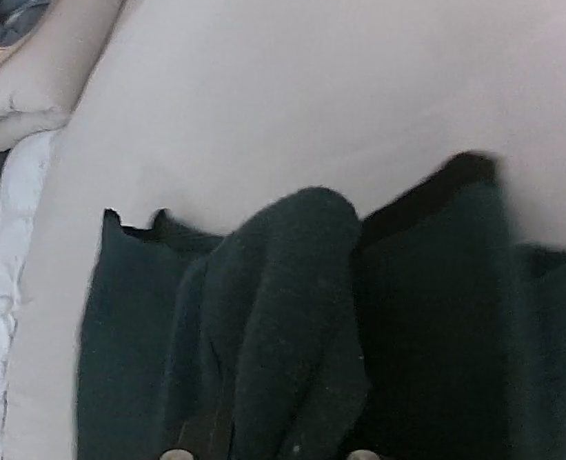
The camera's distance to point <46, 103> comes out to 37.3 inches.
Point <20, 228> appears at a camera distance of 38.3 inches.
Point <3, 218> sits 41.0 inches from the camera.
Point <79, 63> sits 38.0 inches from the camera.
Between point <20, 228> and point <79, 63>, the distance is 18.2 inches.
The segment joining point <94, 0> and point <3, 218> has a length of 26.4 inches.
